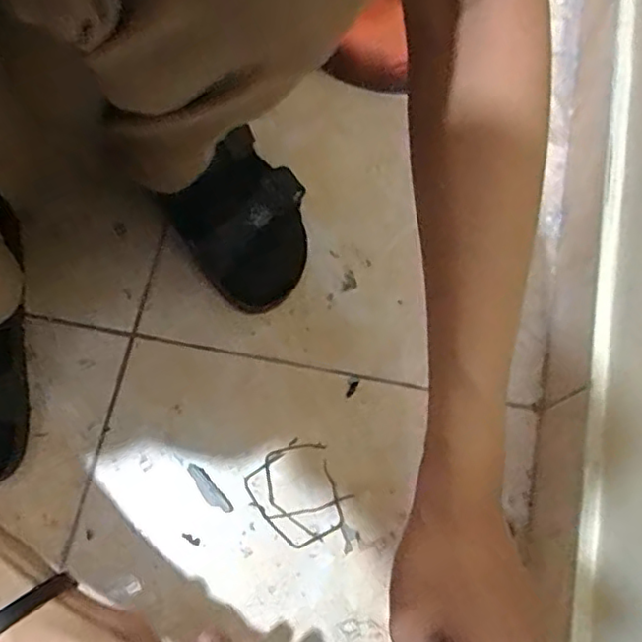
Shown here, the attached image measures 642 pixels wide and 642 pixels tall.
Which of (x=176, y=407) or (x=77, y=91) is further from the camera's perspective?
(x=77, y=91)

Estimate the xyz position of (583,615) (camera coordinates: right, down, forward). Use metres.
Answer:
(0.170, 0.191, 0.400)

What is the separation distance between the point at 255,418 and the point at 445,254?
289mm

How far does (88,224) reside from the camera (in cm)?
61.8

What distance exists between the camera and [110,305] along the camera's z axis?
0.58 m

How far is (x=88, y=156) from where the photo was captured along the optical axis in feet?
2.07

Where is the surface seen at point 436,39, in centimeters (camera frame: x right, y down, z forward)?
(5.5, -13.3, 29.9)

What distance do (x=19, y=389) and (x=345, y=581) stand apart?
32.4 cm

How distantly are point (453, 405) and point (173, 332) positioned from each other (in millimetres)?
330

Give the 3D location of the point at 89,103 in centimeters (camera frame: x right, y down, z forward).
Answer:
(-22.9, -21.5, 63.2)

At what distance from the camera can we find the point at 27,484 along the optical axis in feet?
1.72

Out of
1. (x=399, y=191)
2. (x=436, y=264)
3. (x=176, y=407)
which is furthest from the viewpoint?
(x=399, y=191)

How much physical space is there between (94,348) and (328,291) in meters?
0.22

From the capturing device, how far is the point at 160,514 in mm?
524

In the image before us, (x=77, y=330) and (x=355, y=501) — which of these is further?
(x=77, y=330)

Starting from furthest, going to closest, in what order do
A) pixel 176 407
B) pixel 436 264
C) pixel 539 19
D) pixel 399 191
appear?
pixel 399 191, pixel 176 407, pixel 436 264, pixel 539 19

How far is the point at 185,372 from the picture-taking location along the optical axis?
56.3cm

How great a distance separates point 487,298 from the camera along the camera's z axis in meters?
0.31

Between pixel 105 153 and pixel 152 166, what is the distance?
0.17 meters

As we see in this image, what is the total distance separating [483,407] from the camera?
0.31 metres

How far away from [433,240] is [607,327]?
20.8cm

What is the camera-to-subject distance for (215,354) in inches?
22.33

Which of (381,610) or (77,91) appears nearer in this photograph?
(381,610)
